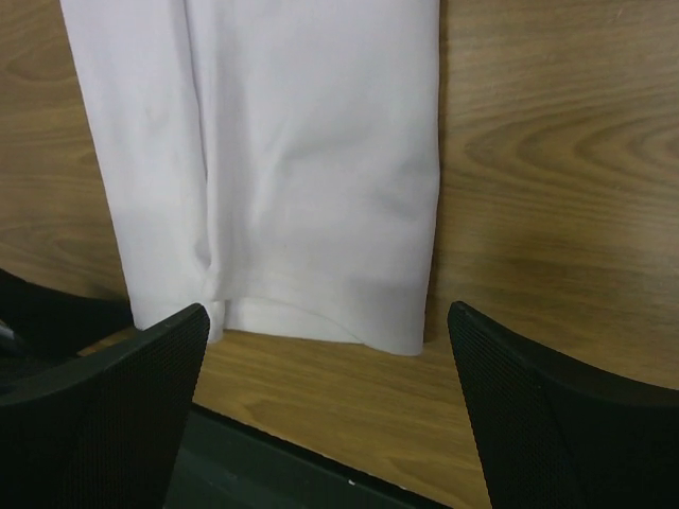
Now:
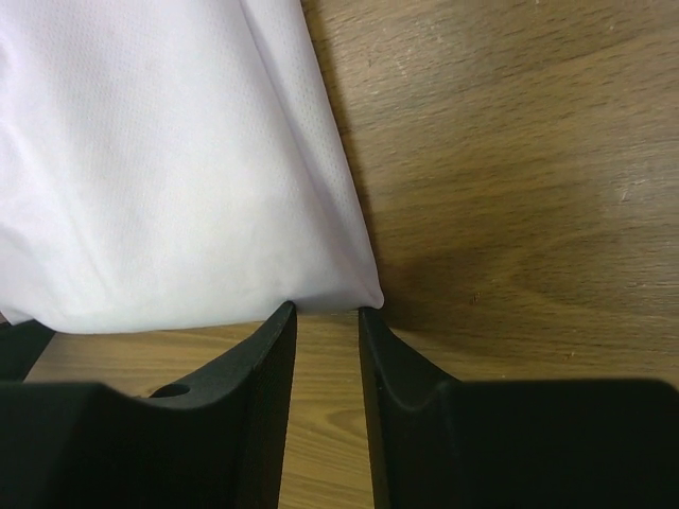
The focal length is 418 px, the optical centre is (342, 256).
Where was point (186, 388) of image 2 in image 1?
on the gripper
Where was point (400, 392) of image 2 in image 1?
on the gripper
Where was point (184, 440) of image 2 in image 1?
on the gripper
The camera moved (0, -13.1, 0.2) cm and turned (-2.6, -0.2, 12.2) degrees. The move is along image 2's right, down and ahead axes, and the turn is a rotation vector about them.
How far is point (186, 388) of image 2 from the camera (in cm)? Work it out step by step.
Same point in image 1: it moves with the camera, so can't triangulate
Depth by eye ≈ 7.6 cm
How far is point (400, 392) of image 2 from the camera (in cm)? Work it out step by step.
Same point in image 1: it moves with the camera, so can't triangulate
Depth by eye ≈ 7.1 cm
